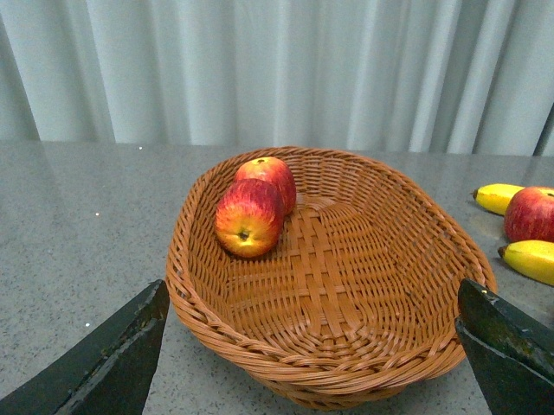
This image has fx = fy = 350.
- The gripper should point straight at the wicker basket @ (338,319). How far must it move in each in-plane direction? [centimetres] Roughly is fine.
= 4 right; 14 down
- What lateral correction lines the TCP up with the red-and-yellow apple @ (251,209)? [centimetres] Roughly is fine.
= 3 left
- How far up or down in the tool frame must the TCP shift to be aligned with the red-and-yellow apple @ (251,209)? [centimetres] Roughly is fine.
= 8 down
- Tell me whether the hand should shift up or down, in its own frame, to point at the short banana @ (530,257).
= down
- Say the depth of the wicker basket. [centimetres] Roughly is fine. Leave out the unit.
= 27
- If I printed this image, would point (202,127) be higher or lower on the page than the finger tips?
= higher
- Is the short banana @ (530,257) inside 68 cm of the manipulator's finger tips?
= yes
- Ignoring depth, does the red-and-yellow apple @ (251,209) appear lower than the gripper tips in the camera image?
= no
